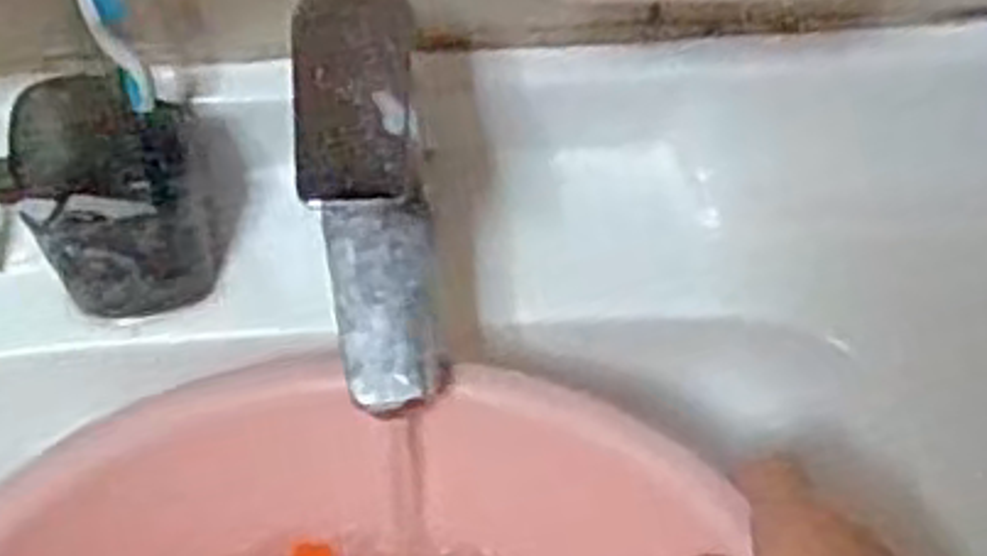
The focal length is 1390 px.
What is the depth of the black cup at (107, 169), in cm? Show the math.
Edges: (110, 70), (110, 321)
Real span ≈ 11.2 cm
Span in pixels = 321 - 70 = 251 px
Distance from the camera = focal length · real span / span in pixels = 1390 · 11.2 / 251 = 62.0 cm
